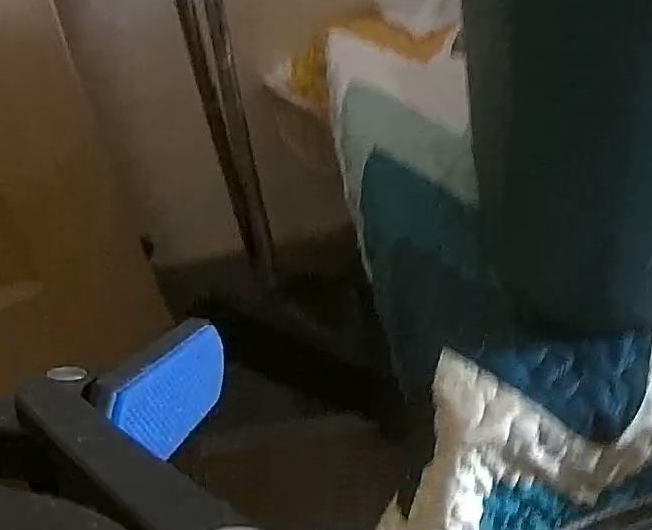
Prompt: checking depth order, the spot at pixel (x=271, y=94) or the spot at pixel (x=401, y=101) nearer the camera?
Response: spot at pixel (x=401, y=101)

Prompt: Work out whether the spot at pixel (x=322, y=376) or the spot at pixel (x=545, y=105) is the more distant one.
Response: spot at pixel (x=322, y=376)

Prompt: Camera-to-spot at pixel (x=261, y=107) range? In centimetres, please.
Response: 82.5

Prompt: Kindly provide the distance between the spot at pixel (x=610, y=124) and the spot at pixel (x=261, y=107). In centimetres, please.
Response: 55.7

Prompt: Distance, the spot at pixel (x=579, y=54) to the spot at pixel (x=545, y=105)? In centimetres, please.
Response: 3.9

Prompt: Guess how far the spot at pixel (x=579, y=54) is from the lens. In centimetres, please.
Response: 29.8

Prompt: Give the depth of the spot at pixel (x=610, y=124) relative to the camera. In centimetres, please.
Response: 31.8

